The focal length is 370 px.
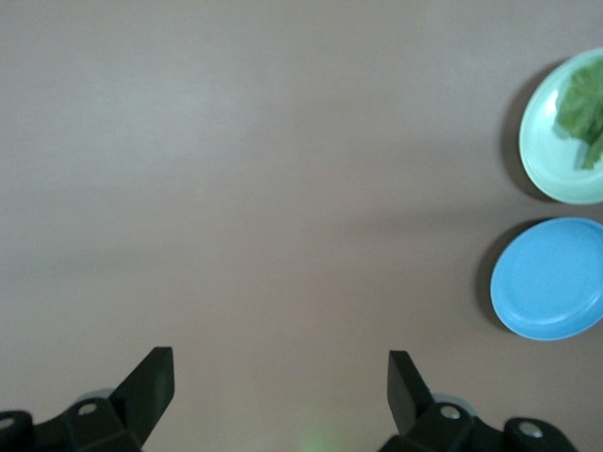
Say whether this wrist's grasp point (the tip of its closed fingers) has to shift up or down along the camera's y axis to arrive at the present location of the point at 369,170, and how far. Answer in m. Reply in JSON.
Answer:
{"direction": "up", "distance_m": 0.147}

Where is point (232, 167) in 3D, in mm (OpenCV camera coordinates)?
(-103, -90, 523)

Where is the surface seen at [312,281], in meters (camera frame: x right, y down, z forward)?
(0.012, 0.079, 0.567)

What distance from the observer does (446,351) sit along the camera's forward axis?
0.60 metres

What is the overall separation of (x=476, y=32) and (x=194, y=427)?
0.76 m

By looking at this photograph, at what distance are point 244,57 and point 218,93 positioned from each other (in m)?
0.06

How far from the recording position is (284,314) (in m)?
0.58

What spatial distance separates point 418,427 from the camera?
0.10 m

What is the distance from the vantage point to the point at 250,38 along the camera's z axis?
1.573ft

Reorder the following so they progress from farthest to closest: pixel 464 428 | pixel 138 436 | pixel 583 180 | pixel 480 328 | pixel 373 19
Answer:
pixel 480 328
pixel 583 180
pixel 373 19
pixel 138 436
pixel 464 428

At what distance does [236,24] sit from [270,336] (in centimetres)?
45.9

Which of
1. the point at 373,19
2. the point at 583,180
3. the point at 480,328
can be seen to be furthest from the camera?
the point at 480,328

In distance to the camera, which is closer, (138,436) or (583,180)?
(138,436)

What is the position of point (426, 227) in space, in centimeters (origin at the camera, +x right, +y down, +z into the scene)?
(18.2, -0.4, 54.5)

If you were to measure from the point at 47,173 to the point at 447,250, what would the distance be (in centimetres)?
60.2

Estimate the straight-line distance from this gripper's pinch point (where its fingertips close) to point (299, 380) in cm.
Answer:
48.8

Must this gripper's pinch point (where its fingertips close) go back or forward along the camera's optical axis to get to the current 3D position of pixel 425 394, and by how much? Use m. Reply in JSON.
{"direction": "back", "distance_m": 0.047}

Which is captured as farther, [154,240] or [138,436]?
[154,240]

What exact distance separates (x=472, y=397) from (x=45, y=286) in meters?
0.73

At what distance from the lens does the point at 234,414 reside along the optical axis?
2.070ft

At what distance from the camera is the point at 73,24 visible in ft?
1.56

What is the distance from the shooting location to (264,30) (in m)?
0.48

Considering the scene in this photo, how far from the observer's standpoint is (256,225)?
0.54 m

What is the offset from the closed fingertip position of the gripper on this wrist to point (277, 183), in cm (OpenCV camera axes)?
(-2.9, -13.0, 36.4)

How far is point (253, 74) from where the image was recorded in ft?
1.61

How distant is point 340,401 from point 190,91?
0.55 metres
